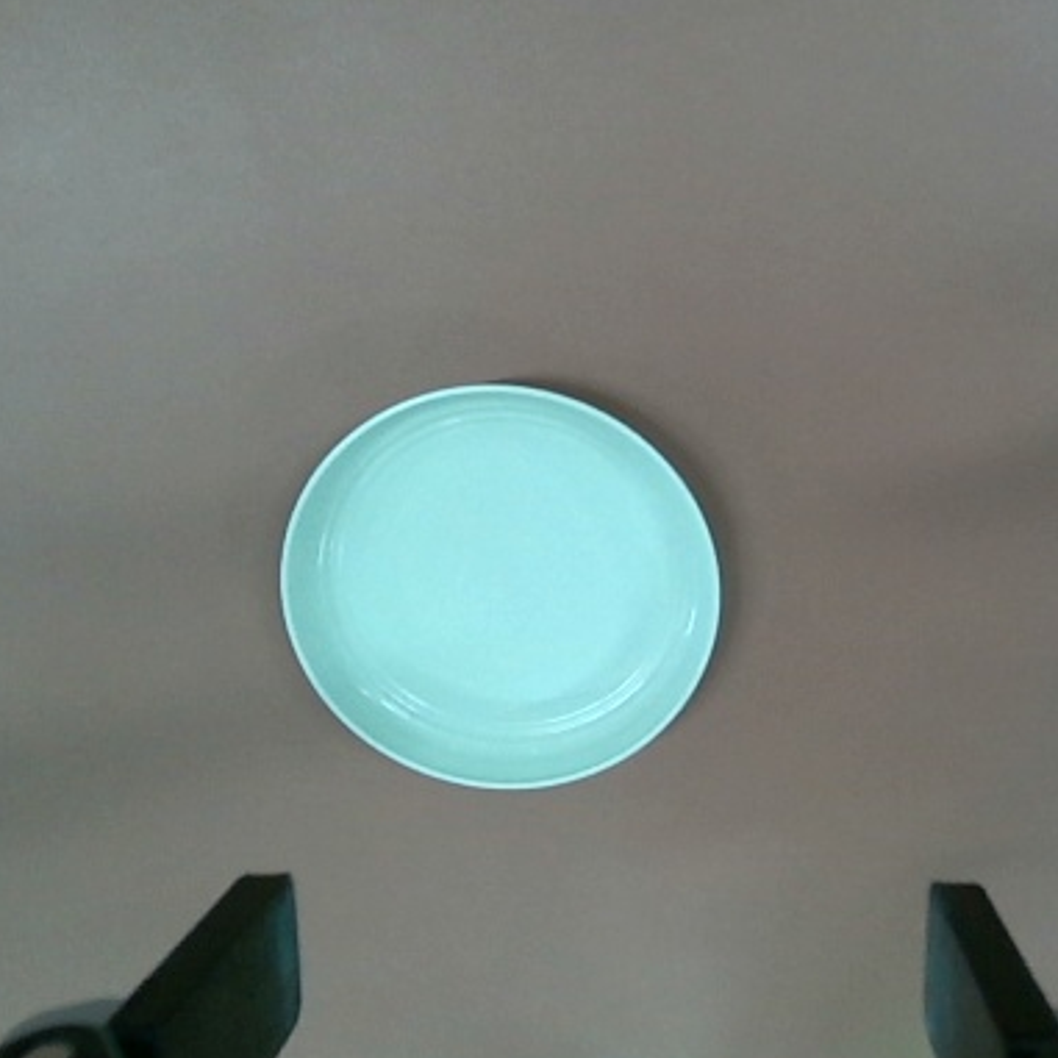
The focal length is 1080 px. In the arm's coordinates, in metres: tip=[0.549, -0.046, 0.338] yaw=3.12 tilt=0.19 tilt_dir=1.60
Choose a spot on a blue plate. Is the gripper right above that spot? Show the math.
Blue plate: pixel (498, 573)
Going straight down, the gripper lands at: (653, 426)
Gap right in the image ~ -0.075 m
Gap up in the image ~ -0.069 m
Image right, in the arm's axes = (cos(yaw), sin(yaw)) = (cos(3.12), sin(3.12)) = (-1.000, 0.022)
Image up, in the arm's axes = (-sin(yaw), cos(yaw)) = (-0.022, -1.000)
Move = gap right * image right + gap up * image up = -0.075 * (-1.000, 0.022) + (-0.069) * (-0.022, -1.000) = (0.077, 0.067) m
Goal = tip + move = (0.549, -0.046) + (0.077, 0.067) = (0.626, 0.021) m
Distance to move = sqrt(0.077**2 + 0.067**2) = 0.102 m
Lined up (within 0.02 m)? 0.102 >= 0.02, so no
